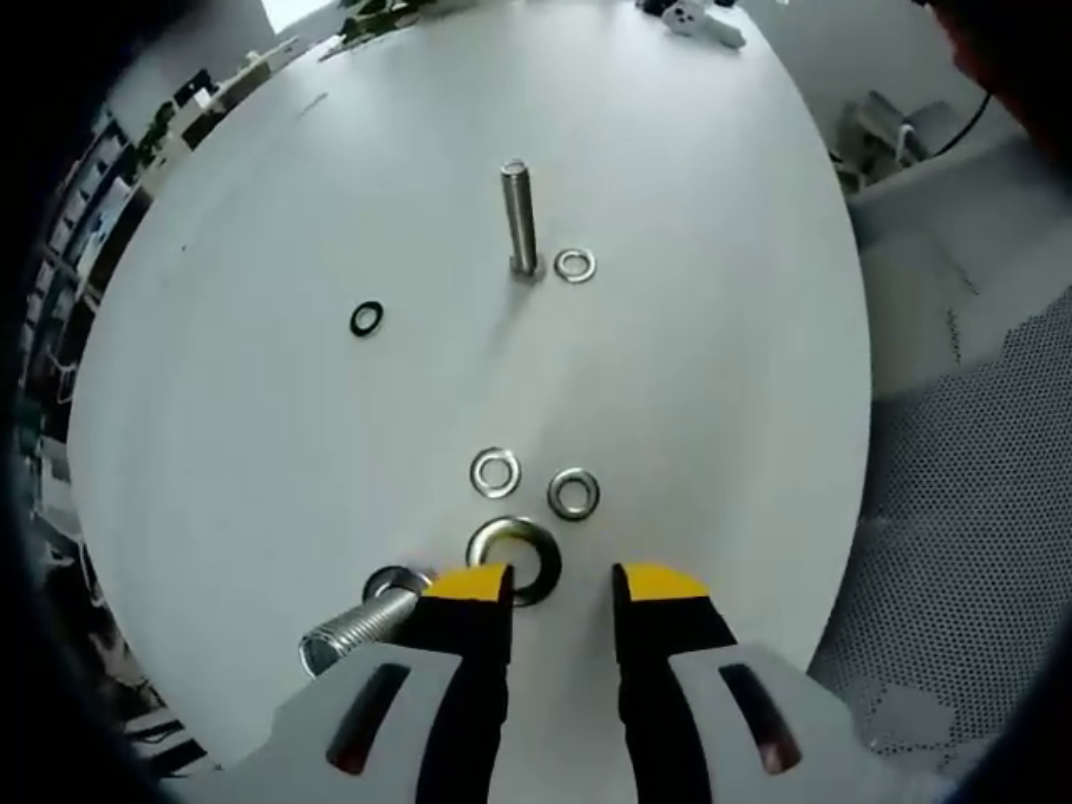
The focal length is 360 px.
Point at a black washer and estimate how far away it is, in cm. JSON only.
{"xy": [365, 317], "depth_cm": 14.7}
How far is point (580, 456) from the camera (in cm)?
13.3
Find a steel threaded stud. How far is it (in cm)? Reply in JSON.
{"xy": [518, 218], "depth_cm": 11.4}
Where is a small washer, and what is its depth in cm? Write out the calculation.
Location: (575, 265)
Opposite edges: (553, 266), (597, 266)
Apparent span = 597 − 553 = 44 px
Real span ≈ 2.0 cm
Distance from the camera = focal length × real span / apparent span = 360 × 2.0 / 44 = 16.4 cm
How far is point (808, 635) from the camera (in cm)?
11.2
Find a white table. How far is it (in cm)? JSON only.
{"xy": [704, 369], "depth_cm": 14.2}
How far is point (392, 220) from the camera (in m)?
0.163
